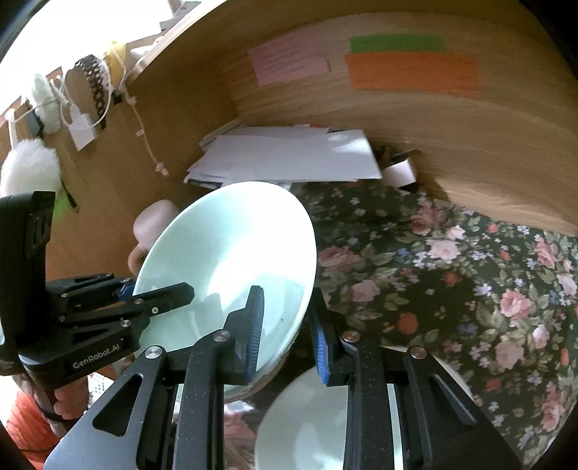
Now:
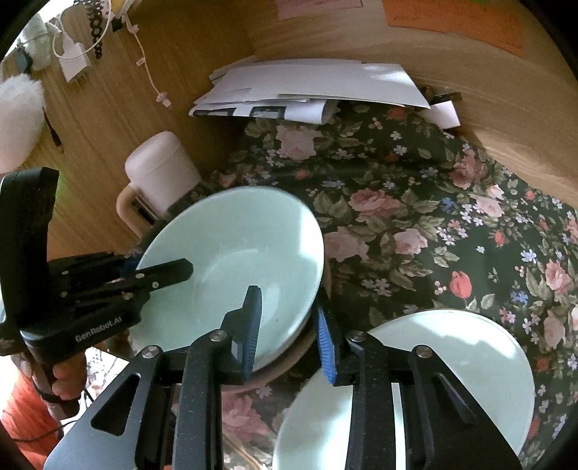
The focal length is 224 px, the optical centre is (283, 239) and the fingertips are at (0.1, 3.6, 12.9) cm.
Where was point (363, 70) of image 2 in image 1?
[327, 141]
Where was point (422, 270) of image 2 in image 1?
[373, 313]
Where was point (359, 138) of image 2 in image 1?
[324, 205]
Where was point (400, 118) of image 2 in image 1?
[358, 186]
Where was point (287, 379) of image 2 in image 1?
[265, 396]
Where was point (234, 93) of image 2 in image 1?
[221, 167]
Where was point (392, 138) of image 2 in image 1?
[352, 203]
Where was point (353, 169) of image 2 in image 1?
[322, 229]
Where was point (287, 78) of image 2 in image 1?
[265, 150]
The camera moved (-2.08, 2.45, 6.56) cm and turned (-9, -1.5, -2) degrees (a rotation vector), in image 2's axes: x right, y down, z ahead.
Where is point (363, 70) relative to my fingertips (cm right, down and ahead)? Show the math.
In image 1: (327, 141)
Lens distortion: too large to triangulate
Estimated depth ≈ 19.9 cm
Right of the camera ≈ 9.6 cm
Down from the camera ≈ -20.4 cm
From the fingertips = (right, down, depth) - fingertips = (9.6, -20.4, 19.9) - (0.1, 3.6, 12.9) = (9.5, -24.0, 7.0) cm
Between the fingers? no
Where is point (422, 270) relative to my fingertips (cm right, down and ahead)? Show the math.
In image 1: (373, 313)
Lens distortion: too large to triangulate
Estimated depth ≈ 17.9 cm
Right of the camera ≈ 13.0 cm
Down from the camera ≈ 2.9 cm
From the fingertips = (right, down, depth) - fingertips = (13.0, 2.9, 17.9) - (0.1, 3.6, 12.9) = (12.9, -0.7, 5.0) cm
Between the fingers? no
